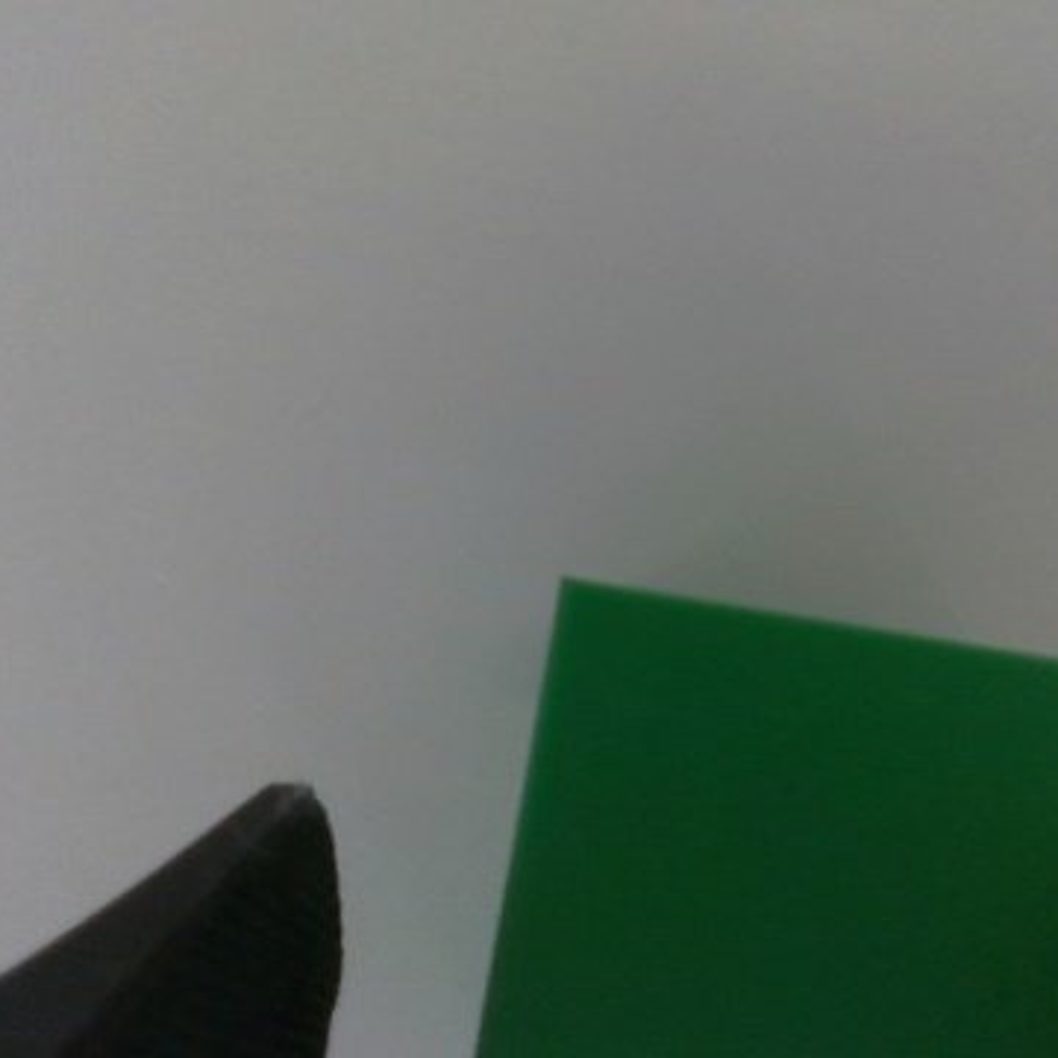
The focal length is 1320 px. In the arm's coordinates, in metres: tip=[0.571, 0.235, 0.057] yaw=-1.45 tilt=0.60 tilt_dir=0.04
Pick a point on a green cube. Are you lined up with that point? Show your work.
Green cube: pixel (818, 824)
Spot straight below the gripper: (733, 893)
Gap right in the image ≈ 0.007 m
Gap up in the image ≈ 0.006 m
Image right, in the arm's axes = (cos(yaw), sin(yaw)) = (cos(-1.45), sin(-1.45)) = (0.121, -0.993)
Image up, in the arm's axes = (-sin(yaw), cos(yaw)) = (0.993, 0.121)
Move = gap right · image right + gap up · image up = 0.007 · (0.121, -0.993) + 0.006 · (0.993, 0.121) = (0.007, -0.006) m
Goal = tip + move = (0.571, 0.235) + (0.007, -0.006) = (0.578, 0.229) m
Distance to move = √(0.007² + (-0.006)²) = 0.009 m
Lined up (within 0.02 m)? 0.009 < 0.02, so yes
